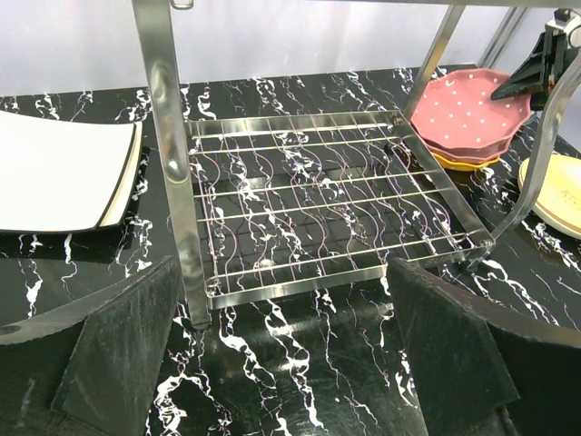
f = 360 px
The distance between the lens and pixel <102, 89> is 25.8 in.
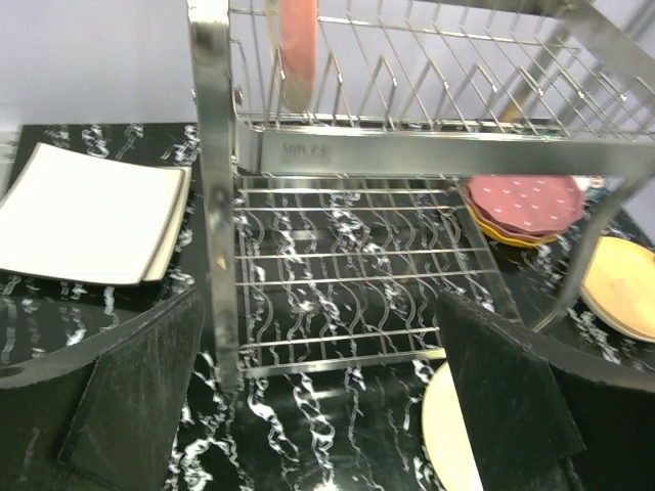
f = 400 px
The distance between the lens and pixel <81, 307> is 19.7 in.
